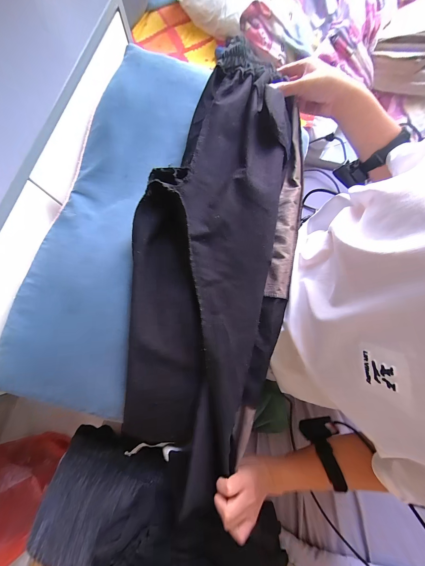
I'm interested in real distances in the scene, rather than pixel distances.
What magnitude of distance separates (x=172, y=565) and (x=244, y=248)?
0.544 metres

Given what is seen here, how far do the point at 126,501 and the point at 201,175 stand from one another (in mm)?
607

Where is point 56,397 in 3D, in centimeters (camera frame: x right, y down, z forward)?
(-25.6, 18.9, 34.5)

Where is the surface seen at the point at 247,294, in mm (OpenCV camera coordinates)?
(53, 17, 315)

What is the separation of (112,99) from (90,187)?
0.536ft

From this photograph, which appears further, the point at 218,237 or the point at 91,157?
the point at 91,157

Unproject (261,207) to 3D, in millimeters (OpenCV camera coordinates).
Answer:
(76, -117, 325)

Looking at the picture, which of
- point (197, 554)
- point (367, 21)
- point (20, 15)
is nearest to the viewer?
point (197, 554)

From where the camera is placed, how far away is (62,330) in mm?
328

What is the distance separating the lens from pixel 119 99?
38.4 centimetres

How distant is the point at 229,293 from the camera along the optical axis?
31.5 cm

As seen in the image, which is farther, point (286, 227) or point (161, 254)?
point (286, 227)

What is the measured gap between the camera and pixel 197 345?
310mm

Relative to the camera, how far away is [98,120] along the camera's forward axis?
38.8 centimetres

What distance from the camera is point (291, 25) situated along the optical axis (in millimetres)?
527

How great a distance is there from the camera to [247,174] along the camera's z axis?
1.045 feet

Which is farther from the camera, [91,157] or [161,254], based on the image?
[91,157]

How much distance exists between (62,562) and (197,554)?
0.865ft

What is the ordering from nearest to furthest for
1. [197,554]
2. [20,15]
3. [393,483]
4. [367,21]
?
[393,483]
[197,554]
[20,15]
[367,21]

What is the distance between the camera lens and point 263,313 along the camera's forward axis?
33.1 cm

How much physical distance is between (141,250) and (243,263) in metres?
0.152

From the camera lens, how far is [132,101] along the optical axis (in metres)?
0.388

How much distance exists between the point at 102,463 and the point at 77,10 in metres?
0.961
